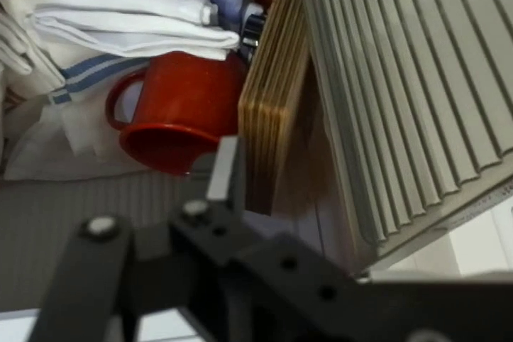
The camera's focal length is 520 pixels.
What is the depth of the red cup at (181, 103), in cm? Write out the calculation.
Actual span ≈ 10.8 cm
Opposite edges: (123, 150), (239, 58)
Apparent span = √((239 - 123)² + (150 - 58)²) = 148 px
Distance from the camera = focal length × actual span / apparent span = 520 × 10.8 / 148 = 37.9 cm
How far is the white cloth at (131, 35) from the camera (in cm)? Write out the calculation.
Actual span ≈ 13.2 cm
Opposite edges: (34, 26), (237, 45)
Apparent span = √((237 - 34)² + (45 - 26)²) = 204 px
Distance from the camera = focal length × actual span / apparent span = 520 × 13.2 / 204 = 33.6 cm
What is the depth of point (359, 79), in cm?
26.5
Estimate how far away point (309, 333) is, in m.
0.081
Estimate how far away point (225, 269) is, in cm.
9.7
